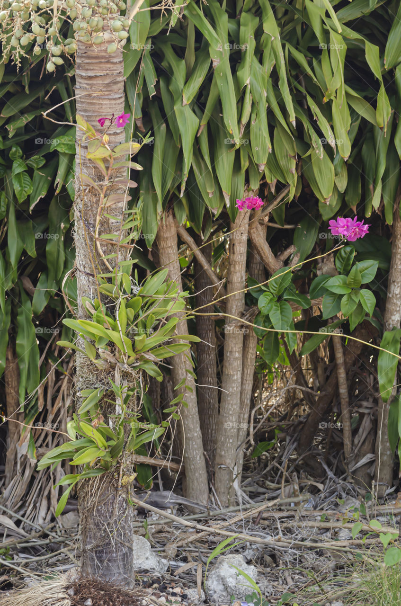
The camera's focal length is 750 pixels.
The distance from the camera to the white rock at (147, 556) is 256 cm.
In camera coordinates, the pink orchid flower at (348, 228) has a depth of 264 cm.
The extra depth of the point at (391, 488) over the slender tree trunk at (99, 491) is 79 cm.
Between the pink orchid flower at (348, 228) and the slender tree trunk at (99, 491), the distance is 123 cm.
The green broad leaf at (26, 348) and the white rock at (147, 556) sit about 85 cm from each other.
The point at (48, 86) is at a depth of 267 cm.
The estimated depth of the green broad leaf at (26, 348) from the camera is 272 cm.
